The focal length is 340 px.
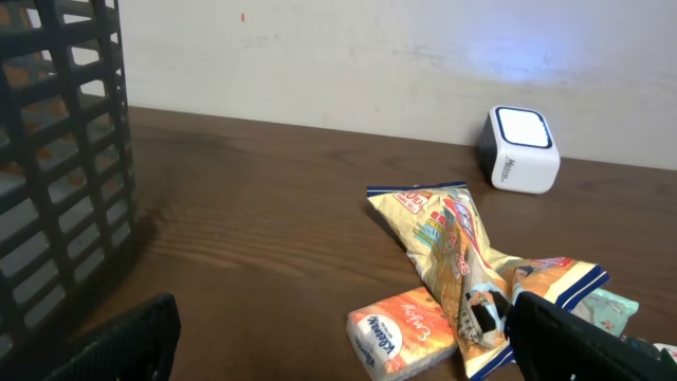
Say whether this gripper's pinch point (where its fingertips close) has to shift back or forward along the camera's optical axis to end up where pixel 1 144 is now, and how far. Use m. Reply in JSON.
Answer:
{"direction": "forward", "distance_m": 0.067}

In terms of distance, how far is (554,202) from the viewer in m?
0.474

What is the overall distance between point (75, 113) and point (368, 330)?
0.756 ft

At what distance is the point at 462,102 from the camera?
1.865 ft

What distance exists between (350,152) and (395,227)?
216 mm

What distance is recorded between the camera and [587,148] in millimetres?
594

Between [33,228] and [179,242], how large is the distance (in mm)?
148

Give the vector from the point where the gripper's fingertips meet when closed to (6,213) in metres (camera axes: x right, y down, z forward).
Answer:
(-0.168, -0.023, 0.076)

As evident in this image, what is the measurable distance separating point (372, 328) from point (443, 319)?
0.057 metres

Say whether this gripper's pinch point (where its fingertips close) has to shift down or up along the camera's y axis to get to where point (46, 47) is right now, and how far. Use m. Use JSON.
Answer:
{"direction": "up", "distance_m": 0.107}

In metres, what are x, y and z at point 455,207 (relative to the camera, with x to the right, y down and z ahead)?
(0.107, 0.015, 0.320)

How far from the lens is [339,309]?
0.949 feet

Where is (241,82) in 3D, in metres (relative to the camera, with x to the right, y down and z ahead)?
(-0.168, -0.185, 0.580)

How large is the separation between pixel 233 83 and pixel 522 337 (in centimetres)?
58.7

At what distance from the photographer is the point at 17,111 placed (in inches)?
6.44

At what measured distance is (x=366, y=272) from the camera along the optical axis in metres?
0.328

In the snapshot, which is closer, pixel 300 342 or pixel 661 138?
pixel 300 342

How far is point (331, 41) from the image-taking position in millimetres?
536

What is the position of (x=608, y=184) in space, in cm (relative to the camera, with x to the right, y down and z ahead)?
(42.2, -1.1, 53.6)

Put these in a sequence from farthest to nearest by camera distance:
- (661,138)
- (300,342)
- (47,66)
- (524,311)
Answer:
1. (661,138)
2. (300,342)
3. (47,66)
4. (524,311)

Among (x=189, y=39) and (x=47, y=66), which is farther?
(x=189, y=39)

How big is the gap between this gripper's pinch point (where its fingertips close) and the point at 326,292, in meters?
0.216

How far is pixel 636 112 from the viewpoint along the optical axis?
556 mm

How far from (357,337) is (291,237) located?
13.9 centimetres

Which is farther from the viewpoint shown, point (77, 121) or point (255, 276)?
point (255, 276)

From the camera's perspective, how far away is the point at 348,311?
0.289 m

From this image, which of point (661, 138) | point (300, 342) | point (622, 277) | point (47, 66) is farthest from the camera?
point (661, 138)
